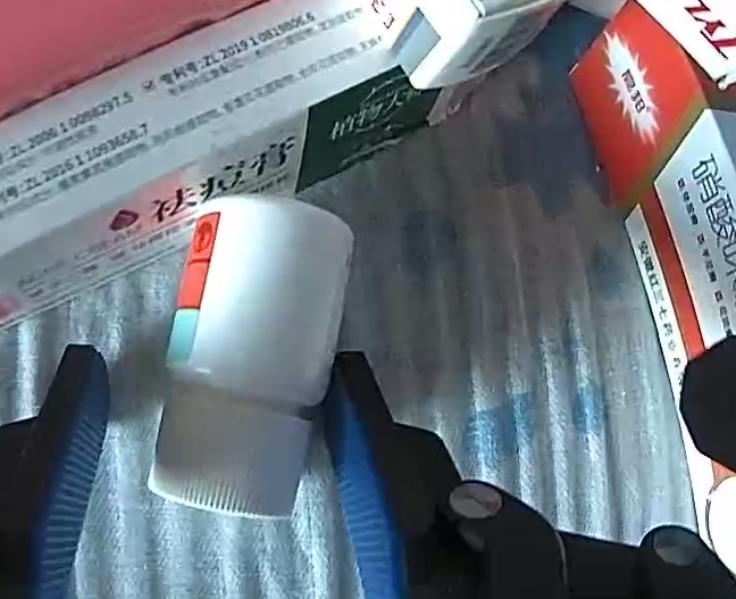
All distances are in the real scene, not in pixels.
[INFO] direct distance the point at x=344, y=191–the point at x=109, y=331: 2.3 in
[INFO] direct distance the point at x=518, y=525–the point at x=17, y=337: 4.0 in
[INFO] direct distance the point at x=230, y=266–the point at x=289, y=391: 0.9 in
